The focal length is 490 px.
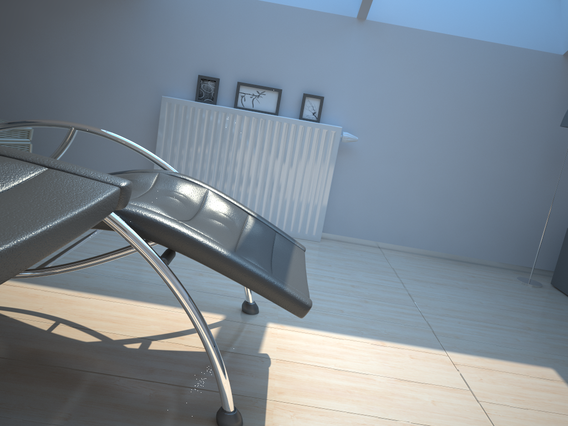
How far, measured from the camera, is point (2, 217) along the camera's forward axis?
61 cm

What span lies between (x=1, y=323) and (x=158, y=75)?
2.09 metres

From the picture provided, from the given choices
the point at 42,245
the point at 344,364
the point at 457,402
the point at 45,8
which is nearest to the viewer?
the point at 42,245

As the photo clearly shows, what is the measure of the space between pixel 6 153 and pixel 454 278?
2.78 meters

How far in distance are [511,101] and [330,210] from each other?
1421 millimetres

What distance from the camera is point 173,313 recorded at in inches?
77.3

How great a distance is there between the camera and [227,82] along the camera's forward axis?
3308mm

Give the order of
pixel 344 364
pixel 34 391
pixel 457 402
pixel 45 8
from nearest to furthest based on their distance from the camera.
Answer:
pixel 34 391 → pixel 457 402 → pixel 344 364 → pixel 45 8

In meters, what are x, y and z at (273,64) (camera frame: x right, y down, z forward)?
(-0.07, -0.99, 3.28)

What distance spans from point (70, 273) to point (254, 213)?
905 mm

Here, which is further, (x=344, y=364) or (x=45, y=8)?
(x=45, y=8)

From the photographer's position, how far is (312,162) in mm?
3294

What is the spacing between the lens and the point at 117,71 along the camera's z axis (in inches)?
130

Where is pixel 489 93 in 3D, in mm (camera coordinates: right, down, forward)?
(1382, -804, 3308)

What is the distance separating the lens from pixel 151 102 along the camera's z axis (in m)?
3.34

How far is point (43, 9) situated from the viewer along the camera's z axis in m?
3.22

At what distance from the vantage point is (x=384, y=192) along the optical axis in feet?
11.3

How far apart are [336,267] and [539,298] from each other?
1.26 metres

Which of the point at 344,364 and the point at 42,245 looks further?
the point at 344,364

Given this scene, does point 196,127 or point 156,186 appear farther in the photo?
point 196,127

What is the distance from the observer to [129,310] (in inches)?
75.5

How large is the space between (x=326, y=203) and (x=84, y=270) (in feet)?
5.47

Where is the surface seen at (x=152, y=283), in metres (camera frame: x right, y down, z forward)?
(-0.59, 0.32, 2.22)
